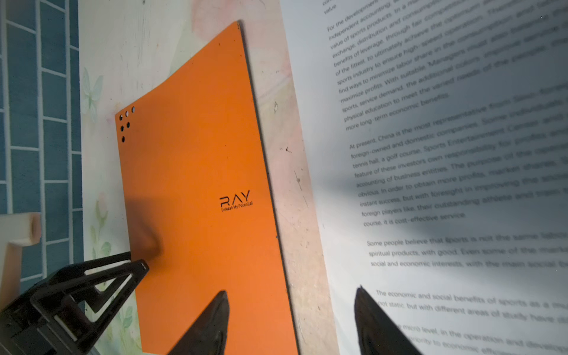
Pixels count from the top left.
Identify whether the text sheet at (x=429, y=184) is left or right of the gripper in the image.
Right.
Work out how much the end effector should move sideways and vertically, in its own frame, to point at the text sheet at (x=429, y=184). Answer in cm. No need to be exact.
9 cm right, then 4 cm up.
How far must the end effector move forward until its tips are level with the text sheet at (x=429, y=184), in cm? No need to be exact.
4 cm.
